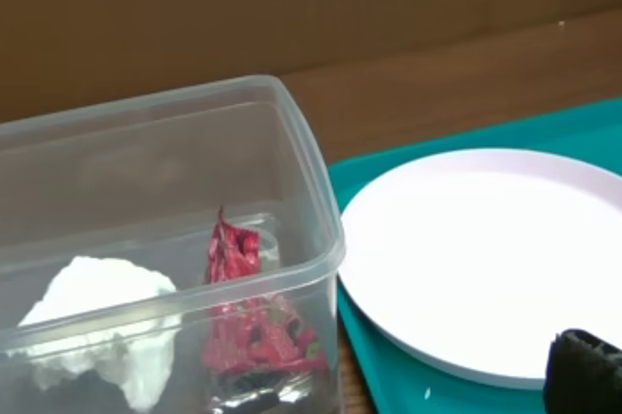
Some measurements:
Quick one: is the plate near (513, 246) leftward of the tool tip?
No.
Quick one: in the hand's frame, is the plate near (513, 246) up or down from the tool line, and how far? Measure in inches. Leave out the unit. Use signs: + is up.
-5.0
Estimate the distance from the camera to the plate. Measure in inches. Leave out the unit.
13.3
